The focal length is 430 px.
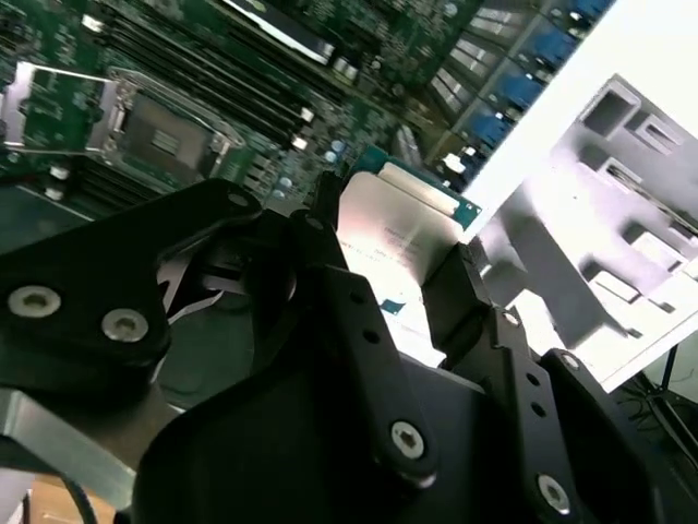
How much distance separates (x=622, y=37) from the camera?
0.148 m

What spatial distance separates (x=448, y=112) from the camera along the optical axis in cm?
22.3

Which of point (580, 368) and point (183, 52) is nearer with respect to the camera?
point (580, 368)

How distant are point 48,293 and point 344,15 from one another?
0.885 ft

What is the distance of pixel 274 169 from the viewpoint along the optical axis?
0.331 meters

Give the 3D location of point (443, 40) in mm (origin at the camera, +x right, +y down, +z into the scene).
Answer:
(63, -145, 283)

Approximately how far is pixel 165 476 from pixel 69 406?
0.020m

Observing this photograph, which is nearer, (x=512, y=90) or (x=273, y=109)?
(x=512, y=90)

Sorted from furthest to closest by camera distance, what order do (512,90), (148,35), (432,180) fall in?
(148,35) → (512,90) → (432,180)

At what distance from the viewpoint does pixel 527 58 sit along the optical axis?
186 mm

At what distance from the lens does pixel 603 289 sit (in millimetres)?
392

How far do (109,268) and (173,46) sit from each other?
0.877 feet

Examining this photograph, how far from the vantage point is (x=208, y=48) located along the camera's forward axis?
28.7cm

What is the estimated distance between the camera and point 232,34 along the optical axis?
28.2 cm

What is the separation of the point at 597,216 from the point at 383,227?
29.8 centimetres

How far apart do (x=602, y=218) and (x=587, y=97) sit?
245 millimetres

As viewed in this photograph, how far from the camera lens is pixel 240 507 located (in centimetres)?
5.3

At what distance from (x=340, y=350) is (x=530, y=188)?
1.065ft

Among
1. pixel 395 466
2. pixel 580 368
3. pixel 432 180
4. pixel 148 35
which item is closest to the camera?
pixel 395 466

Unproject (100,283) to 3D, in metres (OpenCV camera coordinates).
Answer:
(-0.040, 0.004, 0.070)

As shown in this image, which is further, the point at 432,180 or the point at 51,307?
the point at 432,180

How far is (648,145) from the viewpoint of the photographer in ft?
1.045

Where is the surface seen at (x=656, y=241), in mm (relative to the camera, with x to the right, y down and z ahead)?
(262, -15, 364)
